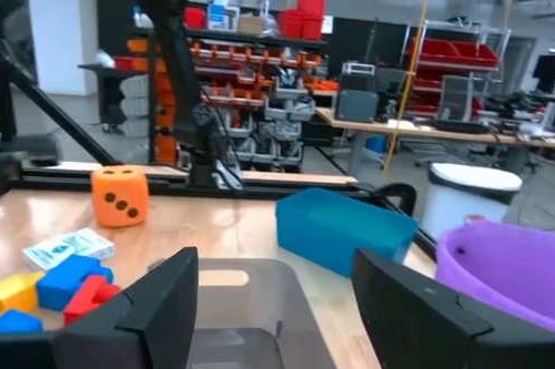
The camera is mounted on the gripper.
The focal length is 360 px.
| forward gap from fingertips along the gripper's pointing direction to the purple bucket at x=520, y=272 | 0.206 metres |
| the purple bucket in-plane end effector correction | 0.260 metres right / 0.132 metres down |
